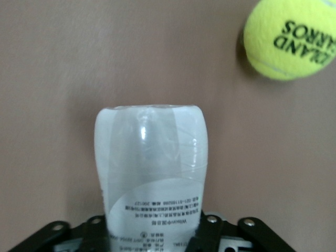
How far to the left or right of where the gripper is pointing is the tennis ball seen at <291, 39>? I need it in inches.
3.6 in right
